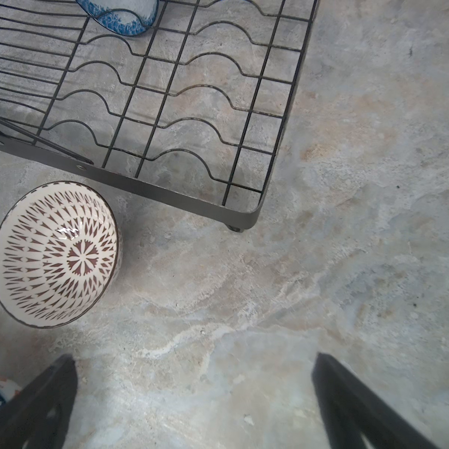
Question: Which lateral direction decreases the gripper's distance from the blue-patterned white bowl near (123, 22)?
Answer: Left.

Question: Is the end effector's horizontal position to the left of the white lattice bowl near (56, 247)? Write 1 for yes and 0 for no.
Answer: 0

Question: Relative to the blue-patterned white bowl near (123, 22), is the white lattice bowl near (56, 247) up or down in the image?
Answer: Down.

